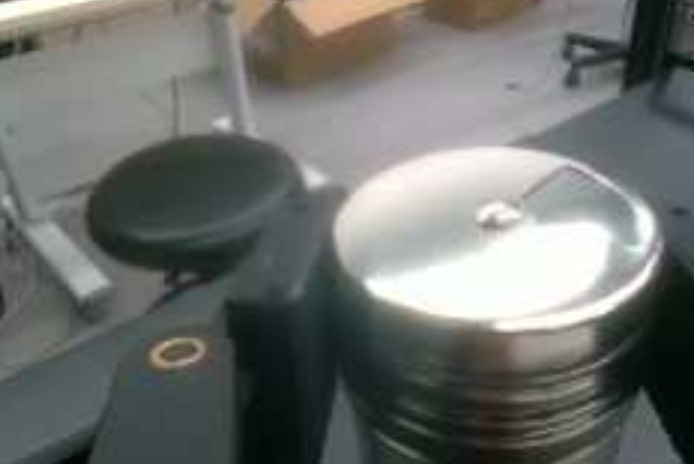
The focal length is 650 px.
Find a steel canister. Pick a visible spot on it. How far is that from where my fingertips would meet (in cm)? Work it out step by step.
Where the fingertips would meet: pixel (472, 263), depth ≈ 11.4 cm
Steel canister: pixel (498, 246), depth ≈ 7.3 cm
Ahead = object depth - fingertip depth = 7.3 - 11.4 = -4.1 cm
Right of the fingertips ≈ 0.0 cm
Down from the fingertips ≈ -0.4 cm
Total distance = √(ahead² + right² + down²) = √((-4.1)² + 0.0² + (-0.4)²) = 4.1 cm
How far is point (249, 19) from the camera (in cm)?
208.6
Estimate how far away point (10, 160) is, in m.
1.414
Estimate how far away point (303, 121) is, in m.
2.054
